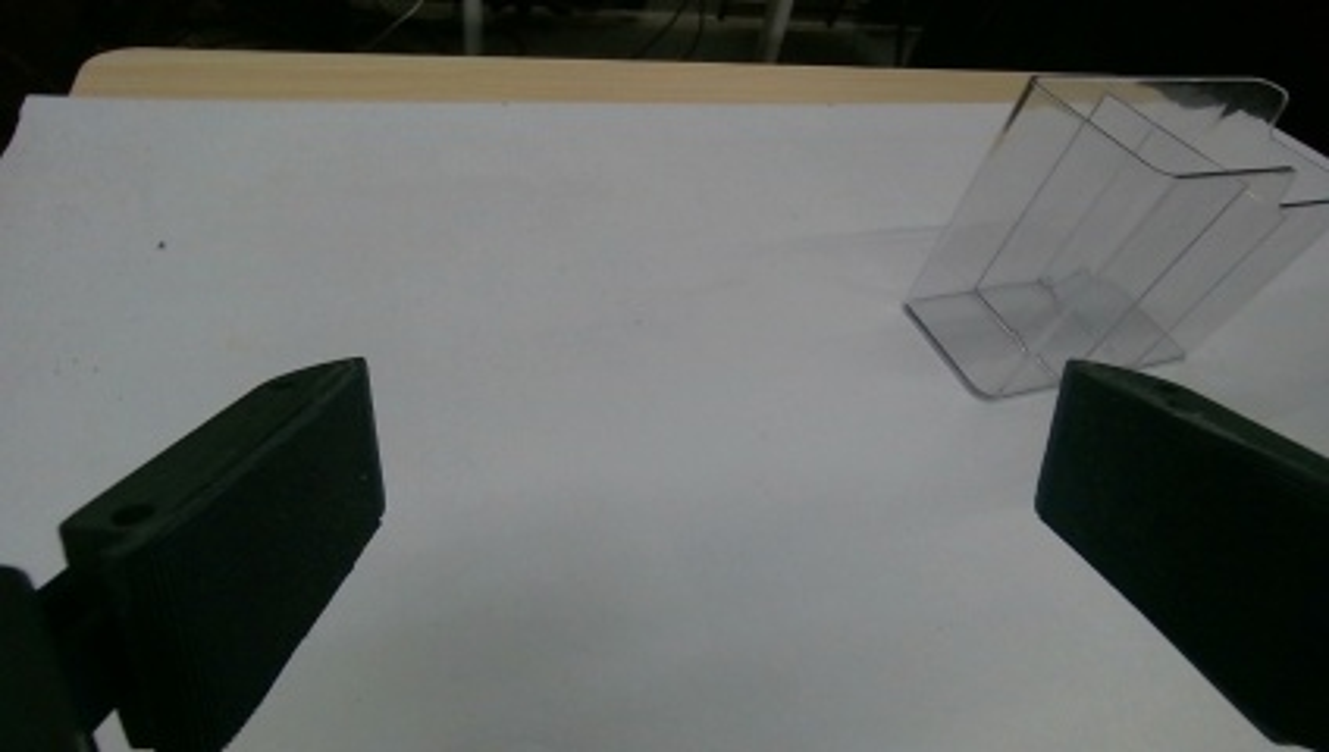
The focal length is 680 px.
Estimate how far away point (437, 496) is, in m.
0.201
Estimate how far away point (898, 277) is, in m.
0.313
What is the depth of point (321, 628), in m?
0.171
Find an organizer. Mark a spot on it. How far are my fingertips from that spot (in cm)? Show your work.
Where the fingertips would meet: at (725, 388), depth: about 11.2 cm
Organizer: at (1142, 208), depth: about 20.0 cm
Ahead = object depth - fingertip depth = 20.0 - 11.2 = 8.8 cm
Right of the fingertips: about 13.1 cm
Down from the fingertips: about -5.2 cm
Total distance = sqrt(ahead^2 + right^2 + down^2) = sqrt(8.8^2 + 13.1^2 + (-5.2)^2) = 16.6 cm
